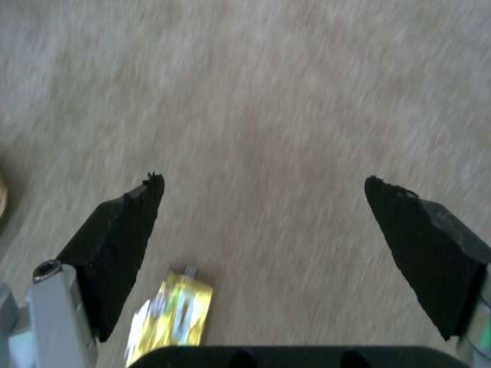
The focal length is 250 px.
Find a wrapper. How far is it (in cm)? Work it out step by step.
Location: (171, 317)
Opposite edges: (135, 312), (204, 329)
Span in the image = sqrt((204 - 135)^2 + (329 - 312)^2) = 71 px
Real span: about 7.0 cm
Depth = focal length * real span / span in the image = 250 * 7.0 / 71 = 24.6 cm
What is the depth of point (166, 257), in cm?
27.0
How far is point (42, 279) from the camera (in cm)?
6.7
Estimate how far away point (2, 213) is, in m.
0.27
